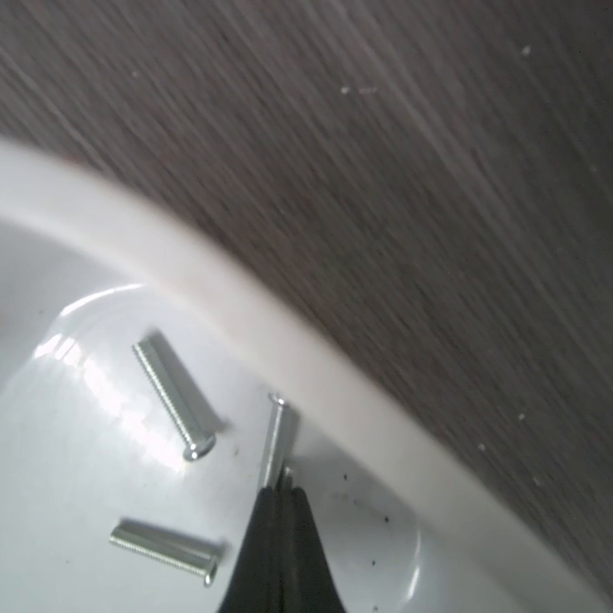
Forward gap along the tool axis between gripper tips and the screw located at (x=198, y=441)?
0.2 inches
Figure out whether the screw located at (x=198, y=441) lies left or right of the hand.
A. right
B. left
B.
